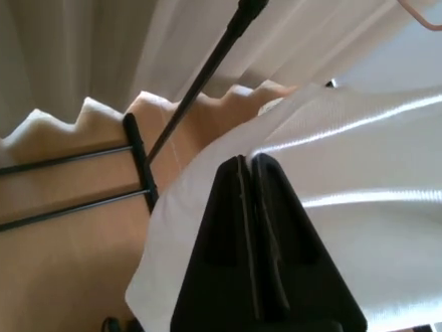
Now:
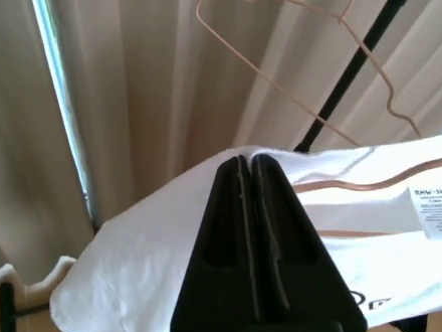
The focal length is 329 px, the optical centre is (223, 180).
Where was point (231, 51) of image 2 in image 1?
out of view
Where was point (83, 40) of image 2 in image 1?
out of view
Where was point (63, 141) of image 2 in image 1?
out of view
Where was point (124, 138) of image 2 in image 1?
out of view
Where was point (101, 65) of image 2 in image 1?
out of view
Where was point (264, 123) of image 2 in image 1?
out of view
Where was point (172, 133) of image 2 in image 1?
out of view
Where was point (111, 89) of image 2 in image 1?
out of view
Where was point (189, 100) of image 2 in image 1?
out of view
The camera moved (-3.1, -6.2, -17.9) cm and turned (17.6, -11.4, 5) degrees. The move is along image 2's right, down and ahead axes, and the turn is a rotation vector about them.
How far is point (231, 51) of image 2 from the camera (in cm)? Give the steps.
Match in image 1: out of view, so can't triangulate
Estimated depth ≈ 67.0 cm
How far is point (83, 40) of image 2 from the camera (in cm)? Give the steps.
Match in image 1: out of view, so can't triangulate
Estimated depth ≈ 51.8 cm
